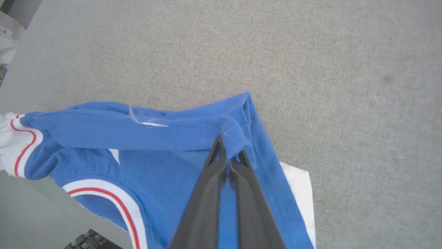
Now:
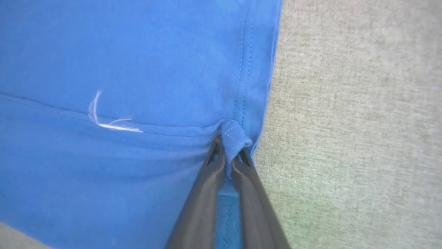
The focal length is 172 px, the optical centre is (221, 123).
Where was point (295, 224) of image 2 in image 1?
[312, 199]
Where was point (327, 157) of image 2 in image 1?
[334, 163]
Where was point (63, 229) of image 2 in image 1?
[180, 180]
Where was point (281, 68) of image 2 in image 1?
[312, 111]
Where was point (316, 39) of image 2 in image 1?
[334, 98]
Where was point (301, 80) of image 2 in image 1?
[323, 119]
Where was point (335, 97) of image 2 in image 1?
[341, 130]
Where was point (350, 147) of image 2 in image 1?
[348, 159]
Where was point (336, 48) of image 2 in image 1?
[345, 104]
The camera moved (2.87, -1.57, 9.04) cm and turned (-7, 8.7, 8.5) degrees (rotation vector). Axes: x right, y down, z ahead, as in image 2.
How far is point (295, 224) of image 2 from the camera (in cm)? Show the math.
Same point in image 1: (312, 199)
Lens distortion: small
Without the rotation = (312, 199) rotated by (7, -8.7, -8.5) degrees = (286, 160)
Parallax in y = 160 − 224 = -64 px
Pixels from centre = 160 − 123 = 37 px
Depth = (focal length × move down − pixels from centre × move ahead) ÷ parallax = (172 × (-1.57) − 37 × 9.04) ÷ (-64) = (-270.04 − 334.48) ÷ (-64) = -604.52 ÷ (-64) = 9.4 cm
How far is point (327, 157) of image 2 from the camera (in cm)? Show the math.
Same point in image 1: (334, 163)
Lens distortion: small
Without the rotation = (334, 163) rotated by (7, -8.7, -8.5) degrees = (301, 125)
Parallax in y = 125 − 157 = -32 px
Pixels from centre = 125 − 123 = 2 px
Depth = (focal length × move down − pixels from centre × move ahead) ÷ parallax = (172 × (-1.57) − 2 × 9.04) ÷ (-32) = (-270.04 − 18.08) ÷ (-32) = -288.12 ÷ (-32) = 9.0 cm
